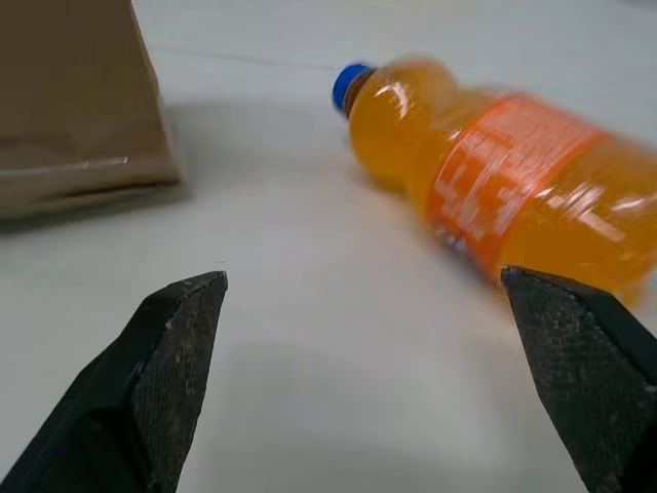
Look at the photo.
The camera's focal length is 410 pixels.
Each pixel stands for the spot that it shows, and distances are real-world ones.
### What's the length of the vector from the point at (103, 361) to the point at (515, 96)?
167 millimeters

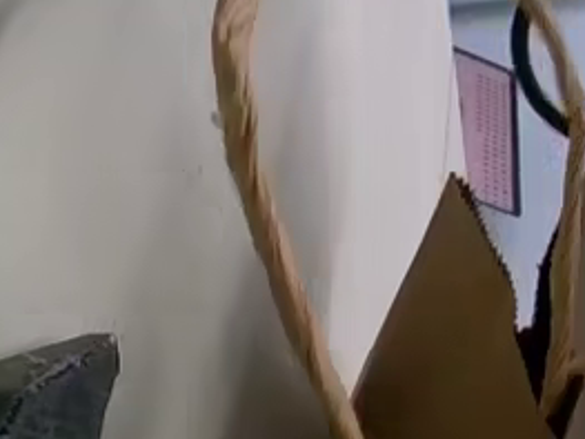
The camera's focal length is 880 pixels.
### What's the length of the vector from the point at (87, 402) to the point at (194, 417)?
50 millimeters

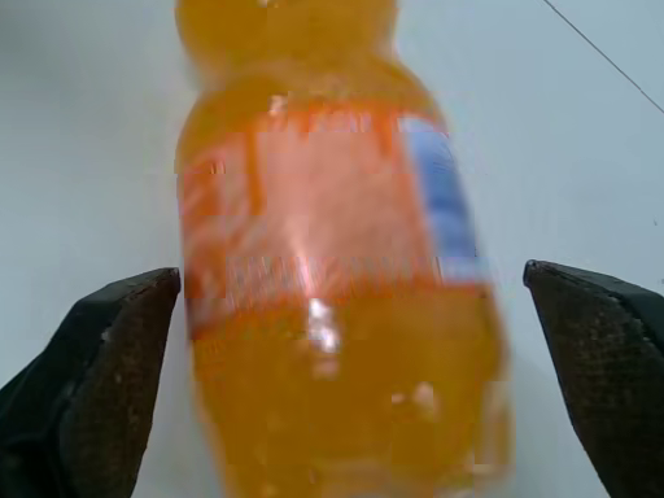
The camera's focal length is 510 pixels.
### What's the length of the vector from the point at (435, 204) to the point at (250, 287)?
37 millimeters

